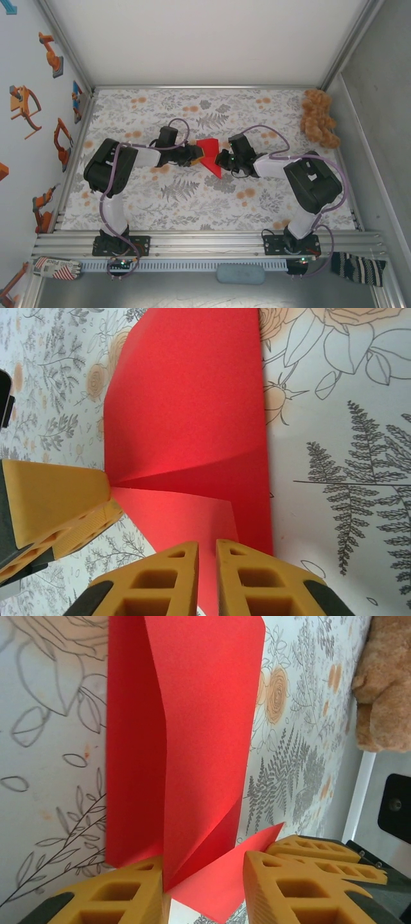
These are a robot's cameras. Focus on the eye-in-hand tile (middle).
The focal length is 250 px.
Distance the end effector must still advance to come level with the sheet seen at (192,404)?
Looks like 6cm.
